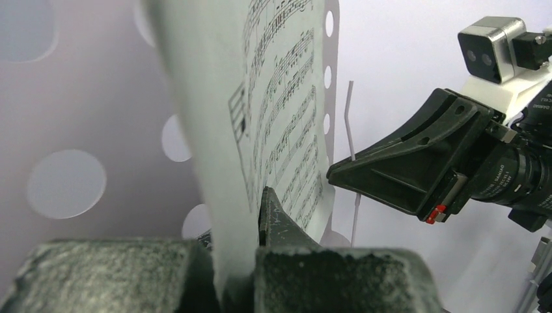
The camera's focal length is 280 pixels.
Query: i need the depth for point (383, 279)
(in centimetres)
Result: I'd estimate 3.2 cm.
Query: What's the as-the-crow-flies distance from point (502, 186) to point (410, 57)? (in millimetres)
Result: Best guess: 372 mm.
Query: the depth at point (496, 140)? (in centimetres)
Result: About 19.9 cm from the camera.
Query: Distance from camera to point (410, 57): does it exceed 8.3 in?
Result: yes
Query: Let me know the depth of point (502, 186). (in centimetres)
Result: The depth is 22.3 cm.
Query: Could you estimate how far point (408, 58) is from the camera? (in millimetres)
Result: About 522 mm.
